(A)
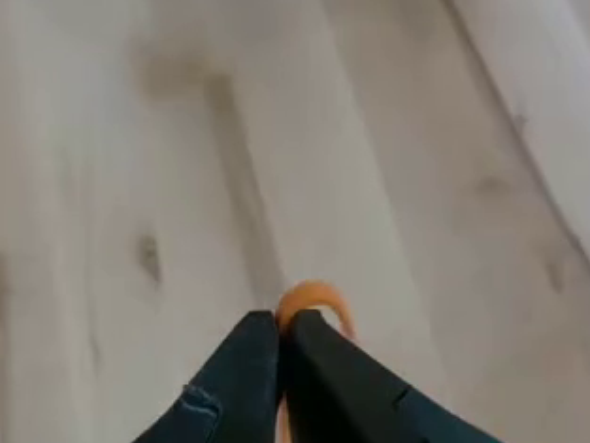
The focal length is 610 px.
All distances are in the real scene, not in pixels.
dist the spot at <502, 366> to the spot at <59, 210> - 17.5 cm
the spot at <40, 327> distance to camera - 22.8 cm
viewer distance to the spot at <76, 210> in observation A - 24.1 cm
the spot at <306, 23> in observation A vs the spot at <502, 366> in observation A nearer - The spot at <502, 366> in observation A
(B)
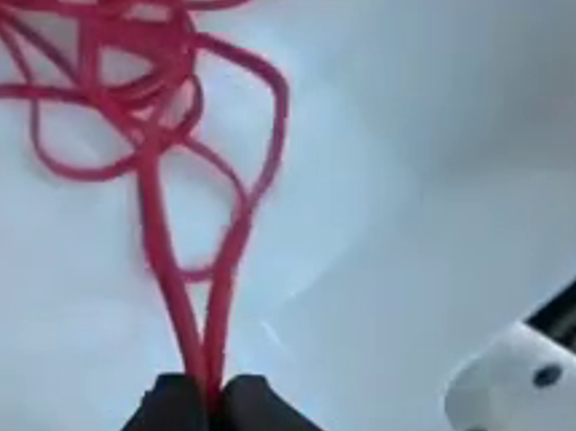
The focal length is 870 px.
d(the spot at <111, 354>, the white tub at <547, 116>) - 12.6 cm
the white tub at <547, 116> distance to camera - 21.9 cm
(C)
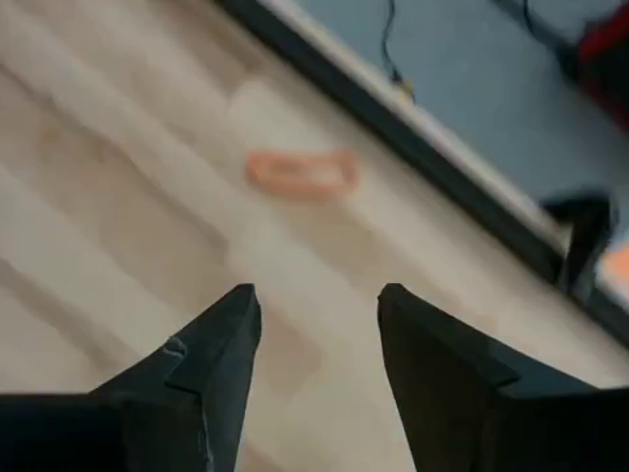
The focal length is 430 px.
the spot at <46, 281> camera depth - 25.9 cm
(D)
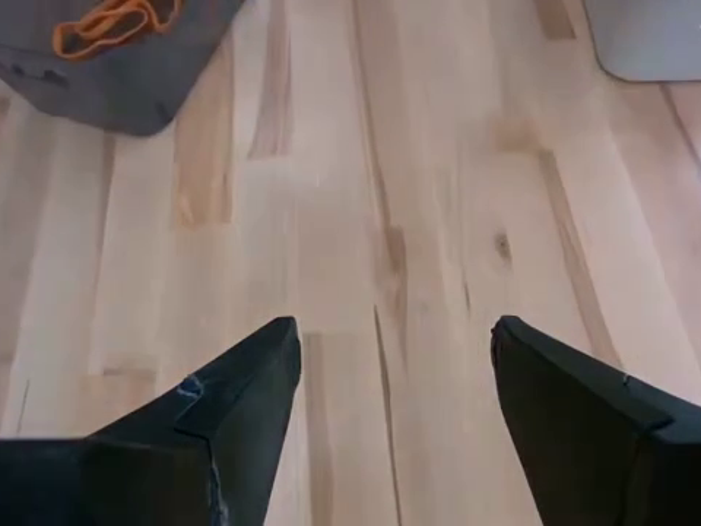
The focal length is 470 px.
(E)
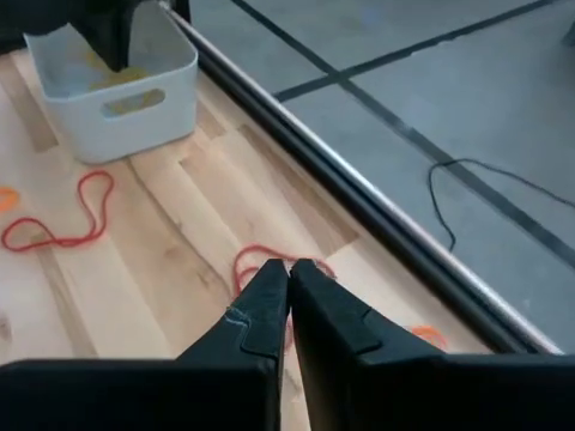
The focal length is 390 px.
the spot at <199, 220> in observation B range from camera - 21.7 cm
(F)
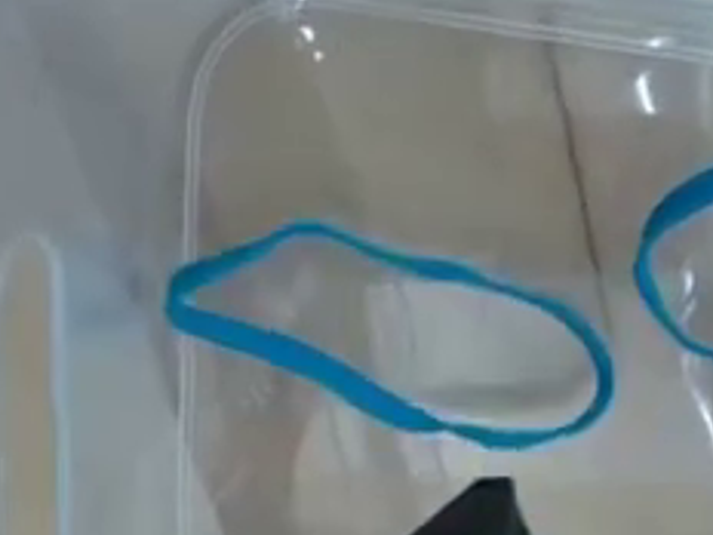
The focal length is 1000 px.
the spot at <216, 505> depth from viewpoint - 19.8 cm
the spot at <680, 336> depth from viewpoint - 18.1 cm
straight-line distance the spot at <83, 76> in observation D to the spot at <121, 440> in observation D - 30.3 cm
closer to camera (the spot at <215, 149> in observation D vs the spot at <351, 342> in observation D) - The spot at <351, 342> in observation D
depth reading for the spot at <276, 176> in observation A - 23.7 cm
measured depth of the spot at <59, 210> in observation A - 24.2 cm
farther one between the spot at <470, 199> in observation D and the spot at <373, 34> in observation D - The spot at <373, 34> in observation D
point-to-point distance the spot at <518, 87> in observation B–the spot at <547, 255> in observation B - 4.2 cm
